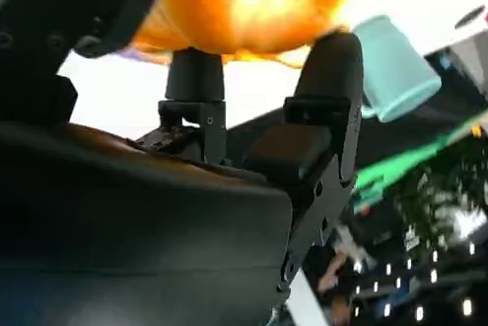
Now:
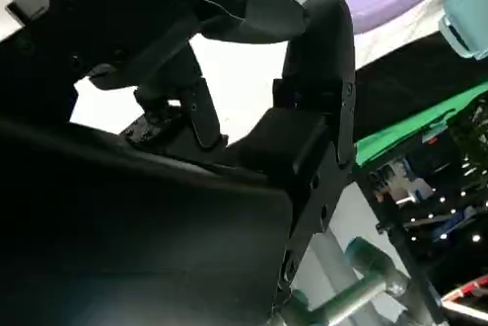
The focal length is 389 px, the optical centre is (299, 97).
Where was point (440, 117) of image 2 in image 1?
[370, 184]
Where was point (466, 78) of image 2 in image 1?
[394, 144]
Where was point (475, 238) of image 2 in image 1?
[419, 313]
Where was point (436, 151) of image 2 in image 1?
[378, 220]
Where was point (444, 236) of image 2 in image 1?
[387, 310]
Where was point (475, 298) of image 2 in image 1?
out of view
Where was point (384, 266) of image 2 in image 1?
out of view
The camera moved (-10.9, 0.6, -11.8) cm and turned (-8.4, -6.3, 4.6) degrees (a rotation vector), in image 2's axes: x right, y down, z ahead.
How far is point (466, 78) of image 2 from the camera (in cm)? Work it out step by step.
In image 1: (394, 144)
Lens distortion: small
Corrected for the turn = (394, 144) rotated by (8.4, 6.3, -4.6) degrees = (441, 78)
Disparity in x = 441 - 466 = -25 px
Pixels from centre = 441 - 299 = 142 px
Depth = (focal length * move right - pixels from centre * move ahead) / disparity = (389 * (-10.9) - 142 * (-11.8)) / (-25) = (-4240.1 - (-1675.6)) / (-25) = -2564.5 / (-25) = 102.6 cm
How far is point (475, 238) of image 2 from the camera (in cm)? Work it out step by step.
In image 1: (419, 313)
Lens distortion: small
Corrected for the turn = (419, 313) rotated by (8.4, 6.3, -4.6) degrees = (473, 239)
Disparity in x = 473 - 475 = -2 px, too small to triangulate
Depth by eye: about 468.4 cm
